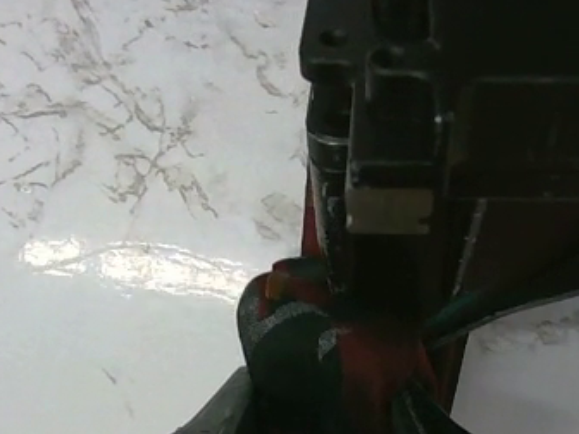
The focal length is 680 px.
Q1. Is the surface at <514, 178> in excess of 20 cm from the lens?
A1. no

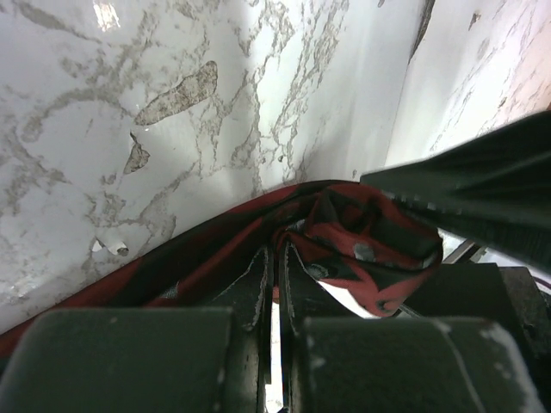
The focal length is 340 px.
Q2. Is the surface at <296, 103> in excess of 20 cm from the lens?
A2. no

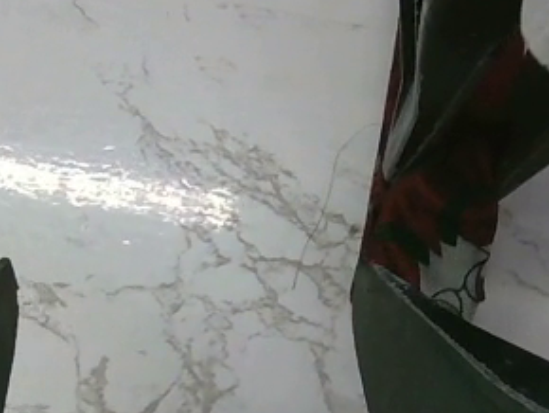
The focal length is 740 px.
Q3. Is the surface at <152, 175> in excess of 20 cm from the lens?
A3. yes

